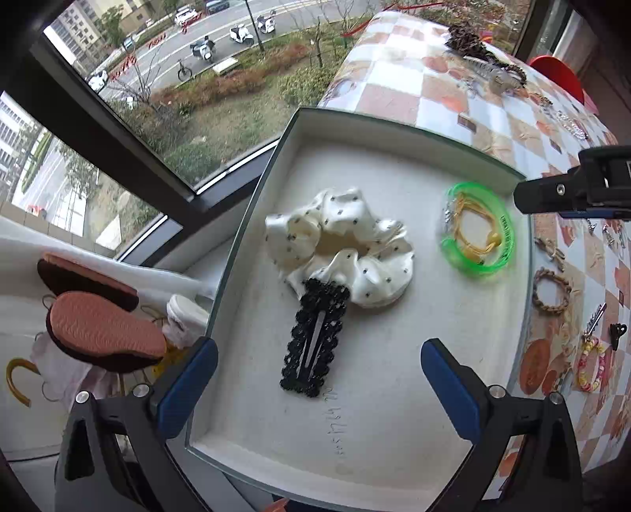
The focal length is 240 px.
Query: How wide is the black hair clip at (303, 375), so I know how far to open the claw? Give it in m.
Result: 0.029 m
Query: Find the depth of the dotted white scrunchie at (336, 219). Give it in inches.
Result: 5.7 in
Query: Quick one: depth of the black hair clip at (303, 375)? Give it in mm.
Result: 149 mm
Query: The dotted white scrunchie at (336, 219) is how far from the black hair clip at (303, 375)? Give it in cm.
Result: 10.2 cm
